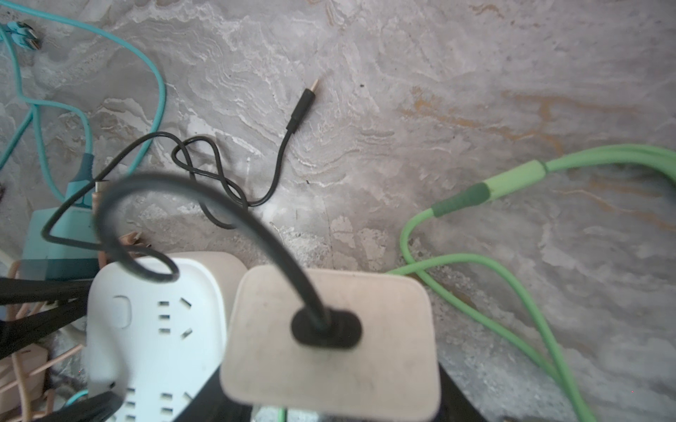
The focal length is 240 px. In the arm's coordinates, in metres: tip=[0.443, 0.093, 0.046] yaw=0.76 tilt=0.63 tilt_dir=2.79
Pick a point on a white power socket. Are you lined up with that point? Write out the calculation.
White power socket: at (156, 326)
Where the gripper would land if lowered vertically: (318, 340)
Gap right in the picture ≈ -0.088 m
Gap up in the picture ≈ -0.005 m (measured in the arm's xy plane; from this camera angle, the point appears above the landing spot)
Picture right, in the arm's axes = (cos(yaw), sin(yaw)) = (cos(0.76), sin(0.76)) = (0.725, 0.689)
Picture up, in the arm's axes = (-sin(yaw), cos(yaw)) = (-0.689, 0.725)
Move = gap right * picture right + gap up * picture up = -0.088 * (0.725, 0.689) + (-0.005) * (-0.689, 0.725) = (-0.060, -0.064) m
Goal = tip + move = (0.443, 0.093) + (-0.060, -0.064) = (0.383, 0.029) m
Length of the move = sqrt((-0.060)^2 + (-0.064)^2) = 0.088 m
Lined up (within 0.02 m)? 0.088 >= 0.02, so no
